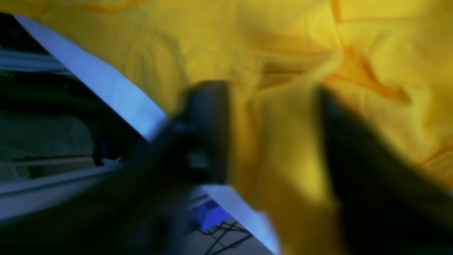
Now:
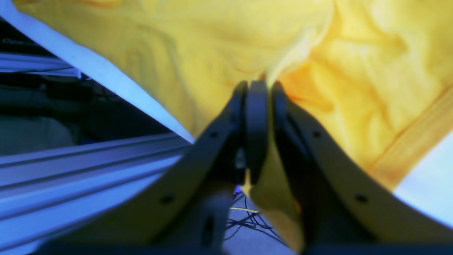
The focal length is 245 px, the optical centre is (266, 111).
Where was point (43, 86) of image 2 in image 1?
[67, 85]
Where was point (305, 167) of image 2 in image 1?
on the gripper
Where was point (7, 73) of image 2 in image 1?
[32, 74]
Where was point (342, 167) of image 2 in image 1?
on the gripper
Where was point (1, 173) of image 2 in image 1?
[4, 199]
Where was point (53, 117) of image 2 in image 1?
[75, 115]
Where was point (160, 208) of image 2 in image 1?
on the gripper
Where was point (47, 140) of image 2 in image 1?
[68, 137]
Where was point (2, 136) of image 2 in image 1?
[27, 131]
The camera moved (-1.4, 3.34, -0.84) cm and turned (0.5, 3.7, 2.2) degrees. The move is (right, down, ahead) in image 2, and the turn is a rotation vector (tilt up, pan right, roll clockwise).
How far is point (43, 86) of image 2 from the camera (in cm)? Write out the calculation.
Match in image 1: (67, 85)
Lens distortion: small
With the camera's turn undone = (67, 85) rotated by (-0.5, -3.7, -2.2) degrees = (39, 94)
Disparity in y = 94 - 86 = 8 px, too small to triangulate
Depth ≈ 93.2 cm
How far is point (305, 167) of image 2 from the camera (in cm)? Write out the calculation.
Match in image 1: it moves with the camera, so can't triangulate
Depth ≈ 7.9 cm
